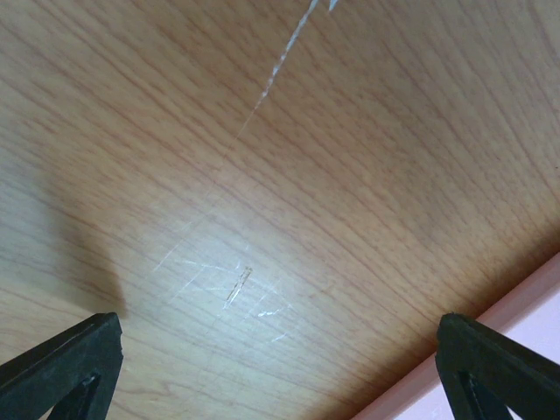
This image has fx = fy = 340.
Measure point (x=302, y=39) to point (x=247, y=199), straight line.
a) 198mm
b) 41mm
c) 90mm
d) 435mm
b)
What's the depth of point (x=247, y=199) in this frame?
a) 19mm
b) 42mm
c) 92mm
c)
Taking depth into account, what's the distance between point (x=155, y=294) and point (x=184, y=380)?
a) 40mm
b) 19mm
a)
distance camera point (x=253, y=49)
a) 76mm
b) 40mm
a)
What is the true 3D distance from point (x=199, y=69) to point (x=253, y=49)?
13mm
